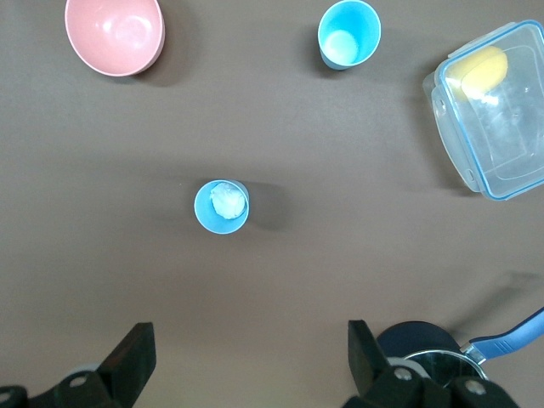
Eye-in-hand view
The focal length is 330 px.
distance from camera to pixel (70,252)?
57.1 centimetres
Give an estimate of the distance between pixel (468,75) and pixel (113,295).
64.9 centimetres
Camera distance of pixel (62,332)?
60.6 centimetres
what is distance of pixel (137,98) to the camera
51.0 centimetres
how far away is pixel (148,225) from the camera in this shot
55.2 centimetres
